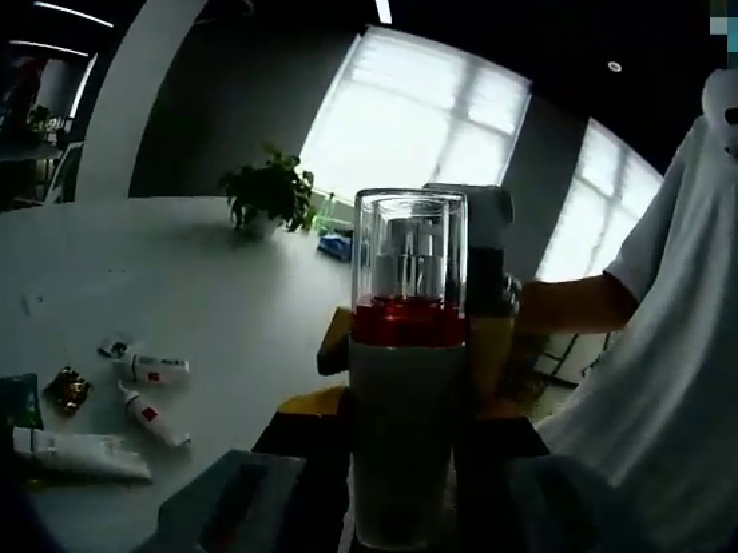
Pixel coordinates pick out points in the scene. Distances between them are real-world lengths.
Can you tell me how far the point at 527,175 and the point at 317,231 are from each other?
187.9 centimetres

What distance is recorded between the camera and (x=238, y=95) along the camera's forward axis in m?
2.128

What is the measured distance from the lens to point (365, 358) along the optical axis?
92 mm

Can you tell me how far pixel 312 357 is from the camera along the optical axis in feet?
1.627

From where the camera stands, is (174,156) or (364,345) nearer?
(364,345)

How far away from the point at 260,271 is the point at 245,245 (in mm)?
211

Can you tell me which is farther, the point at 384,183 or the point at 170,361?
the point at 384,183

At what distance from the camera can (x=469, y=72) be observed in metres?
1.994

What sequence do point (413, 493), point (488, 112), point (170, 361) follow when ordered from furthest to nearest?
point (488, 112)
point (170, 361)
point (413, 493)

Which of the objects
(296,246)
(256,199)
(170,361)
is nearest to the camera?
(170,361)

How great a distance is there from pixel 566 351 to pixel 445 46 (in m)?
3.063

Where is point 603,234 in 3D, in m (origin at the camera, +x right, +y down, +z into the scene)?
(2.343, -0.404, 2.099)

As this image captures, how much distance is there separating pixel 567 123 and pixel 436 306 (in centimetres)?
294.7

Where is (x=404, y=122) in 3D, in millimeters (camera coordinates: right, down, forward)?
(294, -1367, 2233)

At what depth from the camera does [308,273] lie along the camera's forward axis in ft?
2.931

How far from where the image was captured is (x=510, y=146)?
6.932 feet

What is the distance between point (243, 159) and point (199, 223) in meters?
1.874

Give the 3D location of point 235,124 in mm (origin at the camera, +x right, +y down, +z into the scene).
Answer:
(-1345, -1465, 2280)

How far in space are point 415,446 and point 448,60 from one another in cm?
290.3

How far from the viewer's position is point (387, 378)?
9.0 centimetres

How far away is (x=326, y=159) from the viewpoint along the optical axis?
242.2 cm

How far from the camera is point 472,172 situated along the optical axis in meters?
2.237

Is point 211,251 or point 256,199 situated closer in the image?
point 211,251
